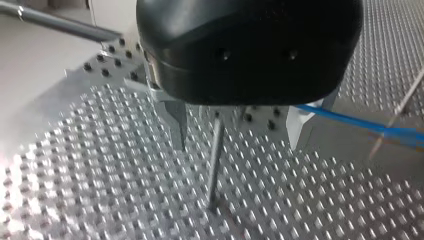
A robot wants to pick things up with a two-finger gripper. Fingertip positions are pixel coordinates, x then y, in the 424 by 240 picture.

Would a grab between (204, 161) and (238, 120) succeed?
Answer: Yes

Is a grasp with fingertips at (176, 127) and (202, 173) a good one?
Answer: No

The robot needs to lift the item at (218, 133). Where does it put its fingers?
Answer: [[205, 120], [234, 163]]

